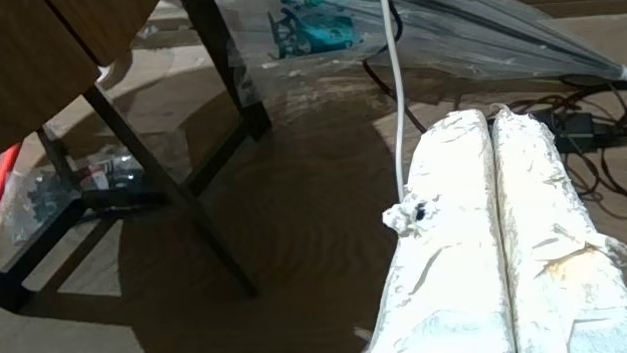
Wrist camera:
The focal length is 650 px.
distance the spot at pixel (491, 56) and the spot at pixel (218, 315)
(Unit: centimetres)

approx. 48.2 centimetres

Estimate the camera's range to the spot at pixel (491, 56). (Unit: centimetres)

approx. 78.9 centimetres

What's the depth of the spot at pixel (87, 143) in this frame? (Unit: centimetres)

approx. 95.1 centimetres

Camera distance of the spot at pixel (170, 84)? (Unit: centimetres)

approx. 107.5 centimetres

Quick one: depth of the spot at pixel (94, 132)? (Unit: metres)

approx. 0.968 metres

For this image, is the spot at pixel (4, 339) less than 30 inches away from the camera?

no

